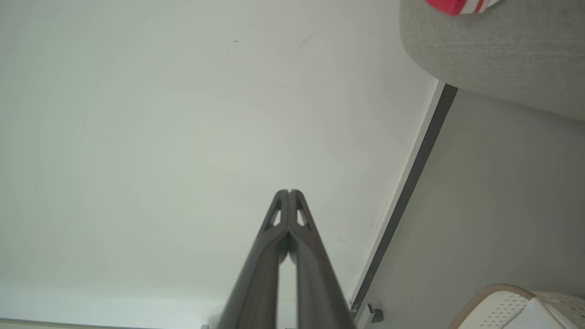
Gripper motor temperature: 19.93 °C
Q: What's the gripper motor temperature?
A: 19.93 °C
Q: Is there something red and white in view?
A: Yes, at the top right.
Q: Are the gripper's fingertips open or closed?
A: Closed.
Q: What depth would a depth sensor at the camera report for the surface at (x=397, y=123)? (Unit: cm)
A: Around 59.9 cm.
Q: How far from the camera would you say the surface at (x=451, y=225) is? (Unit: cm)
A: Around 53.9 cm.
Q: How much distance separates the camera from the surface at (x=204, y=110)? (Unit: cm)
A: Around 55.5 cm.
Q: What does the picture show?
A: A dark gripper points at a large plain white surface with a dark strip along its edge, with a grey fabric item and a red-and-white object at the top right and a woven-looking basket at the bottom right.
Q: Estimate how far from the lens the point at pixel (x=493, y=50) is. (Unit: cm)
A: Around 18.1 cm.
